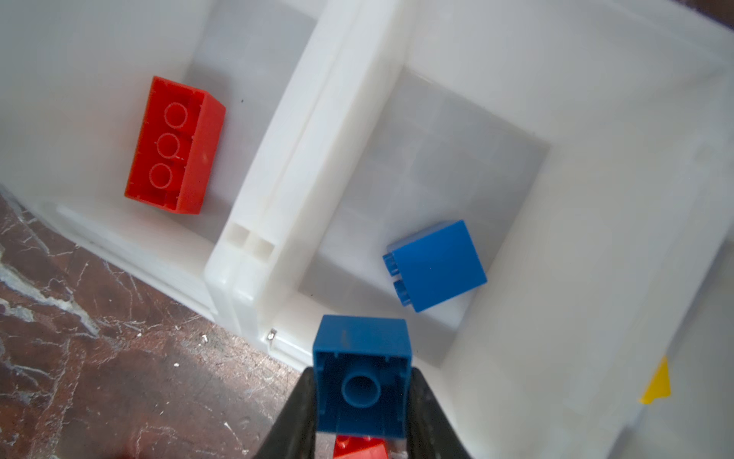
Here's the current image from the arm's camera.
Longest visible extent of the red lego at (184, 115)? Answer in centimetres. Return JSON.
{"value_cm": 6.4}

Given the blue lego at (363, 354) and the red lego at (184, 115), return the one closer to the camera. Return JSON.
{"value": "blue lego"}

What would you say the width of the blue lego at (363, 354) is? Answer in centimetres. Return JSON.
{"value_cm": 3.0}

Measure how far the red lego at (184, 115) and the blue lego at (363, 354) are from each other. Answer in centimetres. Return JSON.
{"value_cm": 15.2}

